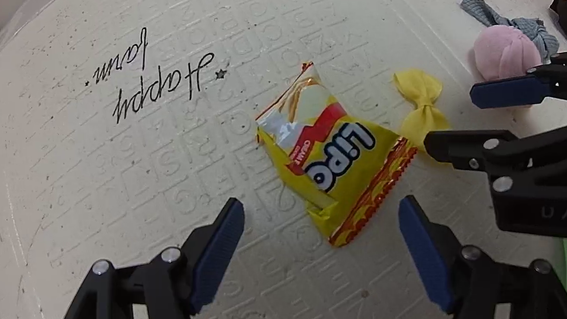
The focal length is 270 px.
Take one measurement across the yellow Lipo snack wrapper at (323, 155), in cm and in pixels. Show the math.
True size ≈ 7.8 cm
Edges: (266, 109), (381, 201)
Size in pixels = √((381 - 266)² + (201 - 109)²) = 147 px
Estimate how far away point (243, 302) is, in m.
0.106
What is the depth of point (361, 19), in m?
0.194
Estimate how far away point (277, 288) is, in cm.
11.1
